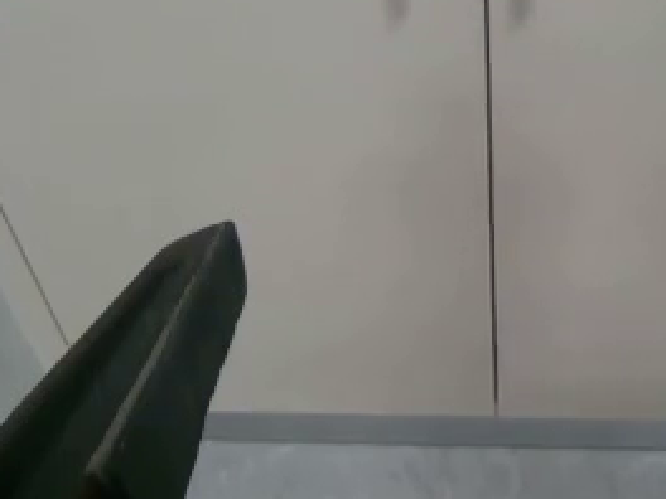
The point at (644,147) — depth?
roughly 58.3cm

Which is farther out, the point at (1,384) or the point at (614,210)?
the point at (1,384)

Tell me the distance from the viewpoint to the point at (84,112).
roughly 66.0cm

What's the depth to the point at (213,28)?
roughly 59.7cm

Estimate the distance between the camera and the point at (606,51).
roughly 54.4cm

Find the depth of the point at (578,94).
roughly 56.8cm

